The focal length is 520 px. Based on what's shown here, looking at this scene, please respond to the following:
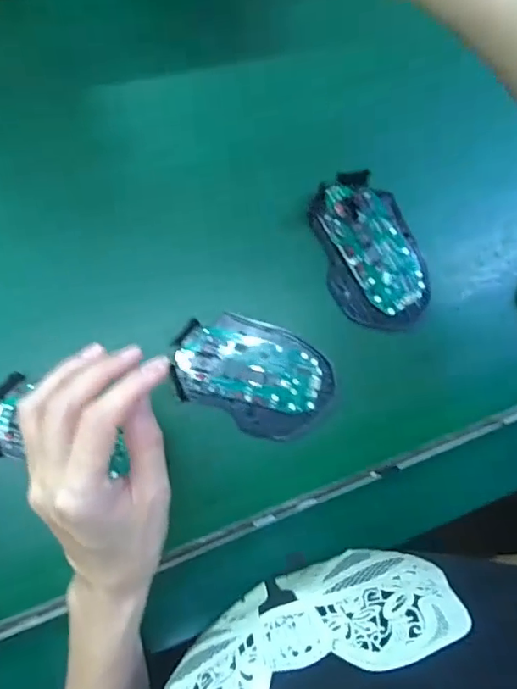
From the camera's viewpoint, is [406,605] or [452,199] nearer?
[406,605]

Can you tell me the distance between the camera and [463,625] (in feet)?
0.76

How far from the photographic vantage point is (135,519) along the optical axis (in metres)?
0.26

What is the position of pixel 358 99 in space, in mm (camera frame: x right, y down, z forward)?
(91, -225, 500)

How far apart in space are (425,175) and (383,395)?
213 millimetres

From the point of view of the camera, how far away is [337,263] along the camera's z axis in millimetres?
387

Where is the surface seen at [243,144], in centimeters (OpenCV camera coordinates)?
(-1.5, -20.0, 54.0)

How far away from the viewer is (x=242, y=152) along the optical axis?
1.781ft

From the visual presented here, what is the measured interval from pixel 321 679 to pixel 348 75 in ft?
1.57

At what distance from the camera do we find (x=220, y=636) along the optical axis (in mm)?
277

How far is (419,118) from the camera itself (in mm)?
480

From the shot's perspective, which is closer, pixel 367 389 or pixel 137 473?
pixel 137 473

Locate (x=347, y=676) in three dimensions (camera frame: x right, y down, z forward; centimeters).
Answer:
(4.1, 15.2, 23.3)

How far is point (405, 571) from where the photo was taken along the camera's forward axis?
10.75 inches

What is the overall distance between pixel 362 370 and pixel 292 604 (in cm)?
30.7

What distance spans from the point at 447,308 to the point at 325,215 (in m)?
0.19

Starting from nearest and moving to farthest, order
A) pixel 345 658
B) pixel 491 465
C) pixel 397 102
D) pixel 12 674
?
pixel 345 658
pixel 12 674
pixel 491 465
pixel 397 102

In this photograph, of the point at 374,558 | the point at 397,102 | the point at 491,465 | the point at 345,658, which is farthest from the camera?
the point at 397,102

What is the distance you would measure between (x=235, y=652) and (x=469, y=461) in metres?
0.26

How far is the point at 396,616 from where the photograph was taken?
245 mm

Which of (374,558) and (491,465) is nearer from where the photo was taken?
(374,558)

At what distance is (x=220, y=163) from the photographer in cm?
54.6

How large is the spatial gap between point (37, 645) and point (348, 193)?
1.246 feet
